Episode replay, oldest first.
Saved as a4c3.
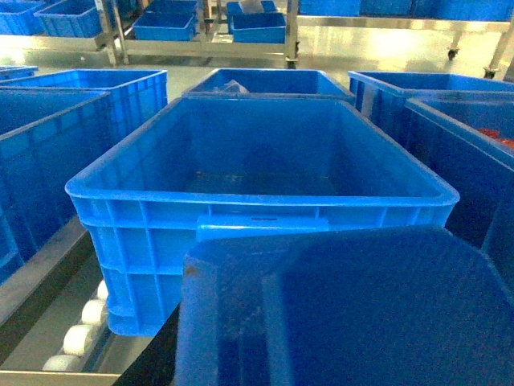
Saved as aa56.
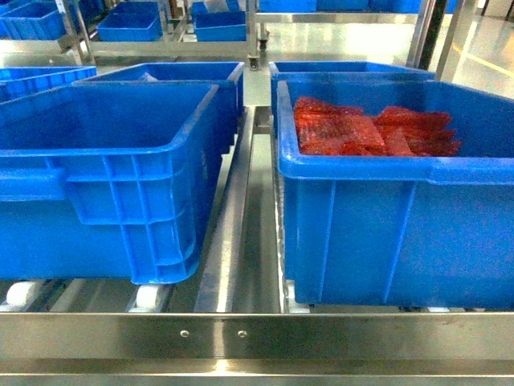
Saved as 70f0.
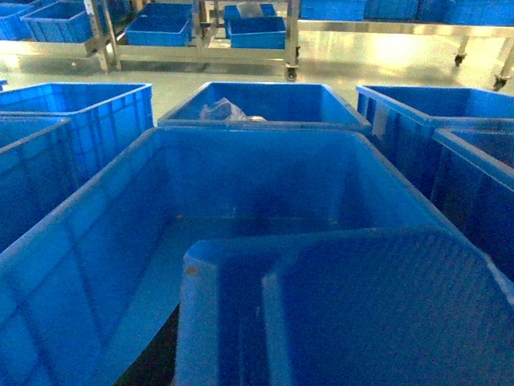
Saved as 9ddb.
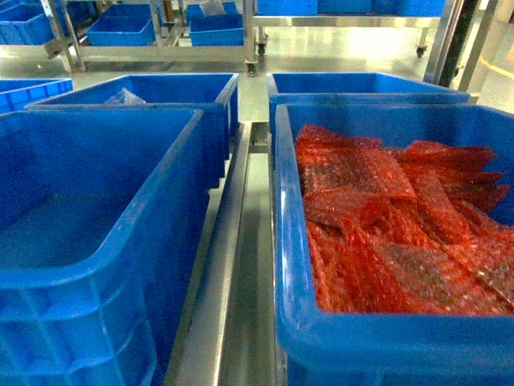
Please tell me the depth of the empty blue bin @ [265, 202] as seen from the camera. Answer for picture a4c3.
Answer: ~24.6 cm
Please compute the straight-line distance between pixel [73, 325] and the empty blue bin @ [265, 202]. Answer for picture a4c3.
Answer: ~30.5 cm
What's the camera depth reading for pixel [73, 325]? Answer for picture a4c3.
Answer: ~38.3 cm
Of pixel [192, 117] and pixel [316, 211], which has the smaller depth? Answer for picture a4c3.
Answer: pixel [316, 211]
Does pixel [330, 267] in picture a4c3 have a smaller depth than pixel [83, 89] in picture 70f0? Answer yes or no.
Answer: yes
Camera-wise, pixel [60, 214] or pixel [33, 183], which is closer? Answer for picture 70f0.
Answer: pixel [60, 214]
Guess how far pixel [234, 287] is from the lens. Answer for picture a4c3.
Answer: ~6.3 cm
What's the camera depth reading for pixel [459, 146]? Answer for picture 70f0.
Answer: ~44.0 cm
